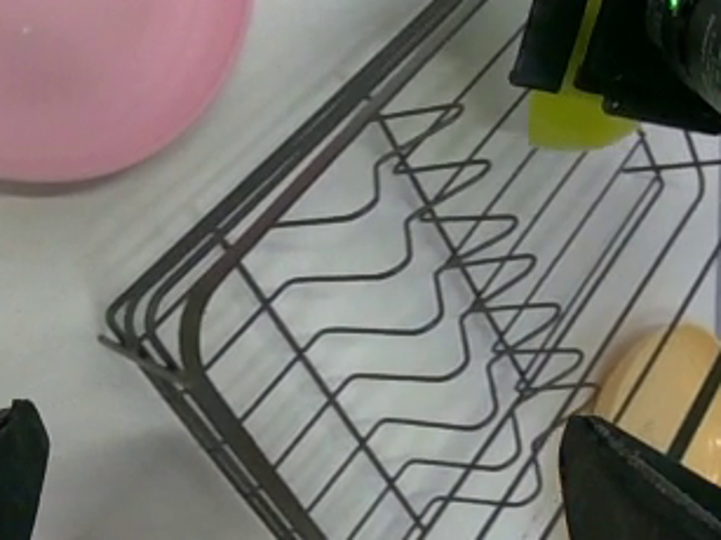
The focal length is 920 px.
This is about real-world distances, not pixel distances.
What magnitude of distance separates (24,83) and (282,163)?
4.92 inches

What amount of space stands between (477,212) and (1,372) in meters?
0.284

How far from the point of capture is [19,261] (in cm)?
35.2

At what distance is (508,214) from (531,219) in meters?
0.028

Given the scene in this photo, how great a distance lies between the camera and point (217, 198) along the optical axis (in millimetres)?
412

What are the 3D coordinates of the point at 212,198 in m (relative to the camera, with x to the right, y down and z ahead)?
(-0.066, -0.031, 0.410)

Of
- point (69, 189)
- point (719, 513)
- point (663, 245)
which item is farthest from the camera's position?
point (663, 245)

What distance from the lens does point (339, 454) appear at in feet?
1.513

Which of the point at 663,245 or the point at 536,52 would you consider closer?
the point at 536,52

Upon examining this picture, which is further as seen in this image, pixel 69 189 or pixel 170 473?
pixel 170 473

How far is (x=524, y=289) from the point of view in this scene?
560mm

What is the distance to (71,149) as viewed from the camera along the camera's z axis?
35.6 cm

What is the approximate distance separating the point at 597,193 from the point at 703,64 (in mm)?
344

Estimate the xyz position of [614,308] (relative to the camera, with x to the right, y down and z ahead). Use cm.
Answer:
(17.2, 2.7, 62.9)

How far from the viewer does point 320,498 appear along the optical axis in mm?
447

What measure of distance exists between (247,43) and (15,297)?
0.513 feet

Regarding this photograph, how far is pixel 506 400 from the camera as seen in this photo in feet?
1.807

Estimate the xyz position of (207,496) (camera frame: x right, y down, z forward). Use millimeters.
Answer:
(-69, 103, 411)

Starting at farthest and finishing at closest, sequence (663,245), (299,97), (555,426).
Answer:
(663,245) > (555,426) > (299,97)

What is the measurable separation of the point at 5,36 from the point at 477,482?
351 millimetres

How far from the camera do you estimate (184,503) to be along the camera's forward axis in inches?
15.86

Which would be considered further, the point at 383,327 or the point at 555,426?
the point at 555,426

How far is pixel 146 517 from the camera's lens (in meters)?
0.390
